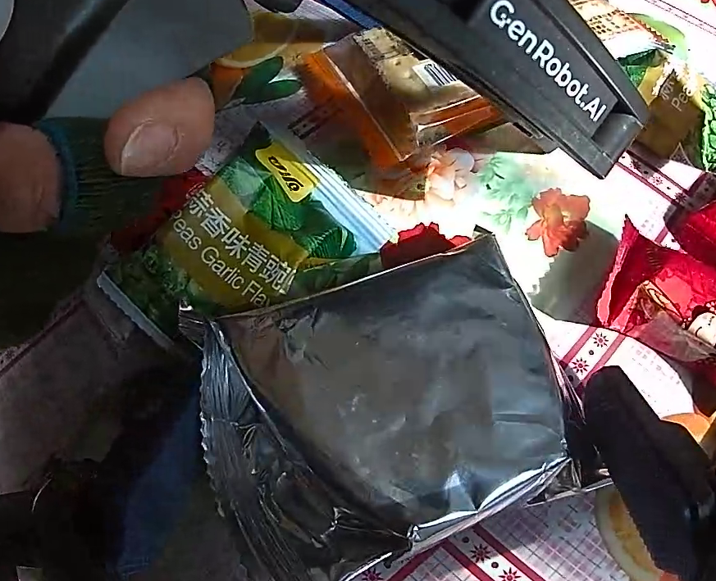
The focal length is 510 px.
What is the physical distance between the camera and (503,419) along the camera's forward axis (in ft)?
0.33

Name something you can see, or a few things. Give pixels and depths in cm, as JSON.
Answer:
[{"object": "green garlic-pea bag", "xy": [256, 229], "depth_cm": 13.0}, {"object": "silver foil pouch", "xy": [387, 402], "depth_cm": 10.2}]

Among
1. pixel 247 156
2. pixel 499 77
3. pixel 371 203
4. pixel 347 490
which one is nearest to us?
pixel 499 77

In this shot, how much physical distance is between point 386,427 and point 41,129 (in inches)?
3.41

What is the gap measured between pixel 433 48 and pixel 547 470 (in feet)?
0.27

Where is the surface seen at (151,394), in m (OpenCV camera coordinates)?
(-0.059, 0.031, 0.133)

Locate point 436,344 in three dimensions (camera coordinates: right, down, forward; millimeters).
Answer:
(17, 12, 106)

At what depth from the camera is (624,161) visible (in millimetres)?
148

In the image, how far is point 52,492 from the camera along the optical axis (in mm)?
71

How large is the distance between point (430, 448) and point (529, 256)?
6.9 centimetres

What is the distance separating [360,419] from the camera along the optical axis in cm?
10.0

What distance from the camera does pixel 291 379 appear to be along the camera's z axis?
0.10m

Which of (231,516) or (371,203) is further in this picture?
(371,203)

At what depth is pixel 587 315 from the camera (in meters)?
0.13

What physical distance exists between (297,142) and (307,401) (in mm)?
77

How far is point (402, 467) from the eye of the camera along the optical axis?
0.314 feet

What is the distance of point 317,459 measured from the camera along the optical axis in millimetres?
98

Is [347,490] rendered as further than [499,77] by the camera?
Yes
